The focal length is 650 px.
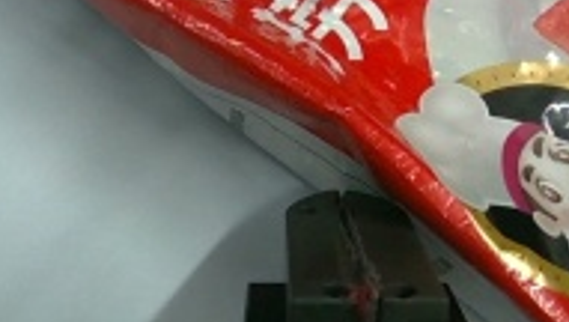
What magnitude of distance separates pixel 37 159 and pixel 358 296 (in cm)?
6.4

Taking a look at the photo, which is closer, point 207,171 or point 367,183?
point 367,183

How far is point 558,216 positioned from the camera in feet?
0.293

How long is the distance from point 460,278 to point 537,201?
0.016 m

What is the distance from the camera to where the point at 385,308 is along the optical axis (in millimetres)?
74

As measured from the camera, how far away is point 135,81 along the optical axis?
0.401 ft

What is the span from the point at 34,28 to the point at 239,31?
5.2 centimetres

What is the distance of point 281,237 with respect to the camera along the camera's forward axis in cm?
10.3

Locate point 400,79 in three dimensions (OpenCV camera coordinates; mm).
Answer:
(16, -11, 92)

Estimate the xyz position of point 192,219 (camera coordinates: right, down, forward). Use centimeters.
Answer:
(-1.6, 1.1, 11.4)

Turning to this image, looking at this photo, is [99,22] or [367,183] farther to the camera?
[99,22]

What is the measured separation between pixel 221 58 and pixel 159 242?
38 millimetres

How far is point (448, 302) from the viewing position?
2.93 inches

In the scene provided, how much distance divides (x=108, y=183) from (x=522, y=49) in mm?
70

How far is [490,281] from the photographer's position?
0.088 m

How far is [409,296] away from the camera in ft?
0.249

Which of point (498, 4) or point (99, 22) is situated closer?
point (498, 4)

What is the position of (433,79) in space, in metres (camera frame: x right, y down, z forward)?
(0.021, -0.011, 0.093)

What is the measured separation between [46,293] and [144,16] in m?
0.047

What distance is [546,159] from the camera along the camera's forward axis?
9.1 cm

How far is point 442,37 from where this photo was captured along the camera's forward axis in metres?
0.096
